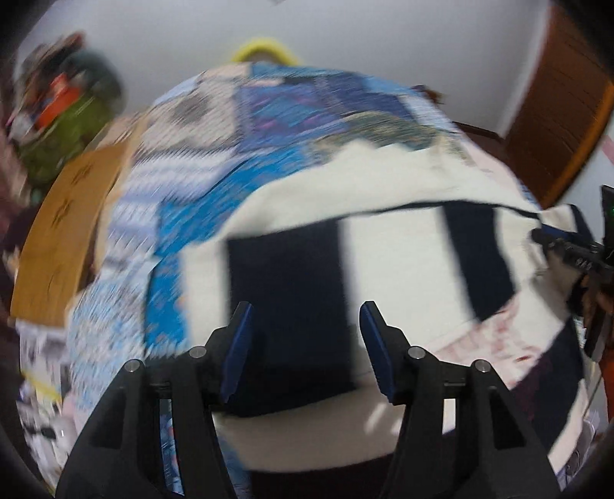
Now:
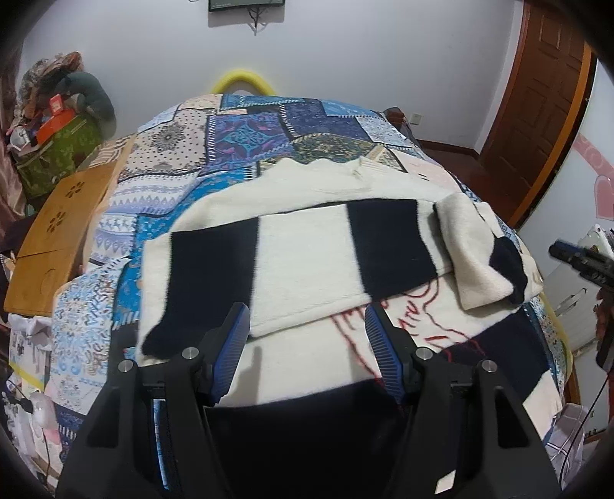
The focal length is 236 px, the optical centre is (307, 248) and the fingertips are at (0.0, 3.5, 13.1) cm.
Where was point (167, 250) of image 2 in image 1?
[223, 264]
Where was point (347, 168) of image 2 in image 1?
[424, 160]
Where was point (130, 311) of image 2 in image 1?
[172, 339]
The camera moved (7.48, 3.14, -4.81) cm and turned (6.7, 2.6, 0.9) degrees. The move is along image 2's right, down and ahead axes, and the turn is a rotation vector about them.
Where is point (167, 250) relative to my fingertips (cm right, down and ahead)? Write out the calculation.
In image 1: (223, 264)
Lens distortion: too large to triangulate
Depth ≈ 22.4 cm
Right of the camera ≈ -15.1 cm
Down from the camera ≈ 0.2 cm
Offset = (right, down, depth) − fingertips = (-15.1, 0.2, 22.4) − (0.0, 3.5, 13.1) = (-15.1, -3.3, 9.3) cm
If I closed now, would that point be between the fingertips? no
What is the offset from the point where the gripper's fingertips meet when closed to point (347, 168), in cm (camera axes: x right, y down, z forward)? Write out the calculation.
In image 1: (424, 160)
Lens distortion: too large to triangulate
Depth ≈ 31.6 cm
Right of the camera ≈ 5.7 cm
Down from the camera ≈ -11.2 cm
Offset = (right, down, depth) − fingertips = (5.7, -11.2, 31.6) − (0.0, 3.5, 13.1) = (5.7, -14.7, 18.5) cm
If I closed now, would that point be between the fingertips? no
